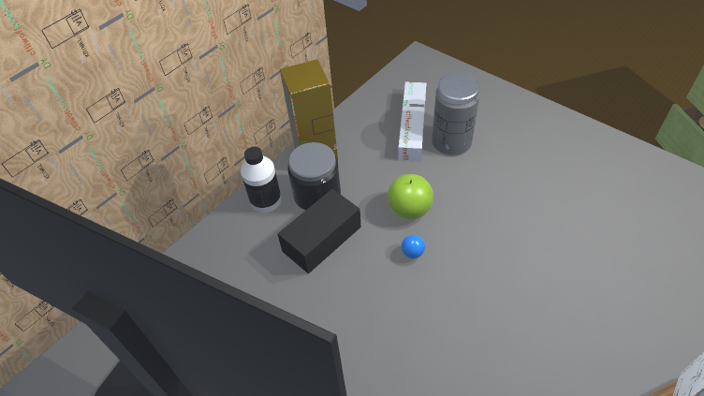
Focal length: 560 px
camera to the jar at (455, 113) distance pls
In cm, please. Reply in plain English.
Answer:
Roughly 100.0 centimeters.
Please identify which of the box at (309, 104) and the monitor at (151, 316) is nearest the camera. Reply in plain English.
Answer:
The monitor is closer to the camera.
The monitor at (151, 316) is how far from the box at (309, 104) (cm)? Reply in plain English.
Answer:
The distance is about 49.8 centimeters.
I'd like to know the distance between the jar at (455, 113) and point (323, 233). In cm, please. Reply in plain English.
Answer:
About 31.9 centimeters, straight-line.
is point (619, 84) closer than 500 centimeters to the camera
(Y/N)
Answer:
Y
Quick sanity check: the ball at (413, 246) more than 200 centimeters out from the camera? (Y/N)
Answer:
N
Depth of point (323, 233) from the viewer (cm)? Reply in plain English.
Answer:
Maybe 92.4 centimeters.
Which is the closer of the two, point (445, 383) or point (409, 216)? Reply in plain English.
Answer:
I'd say point (445, 383).
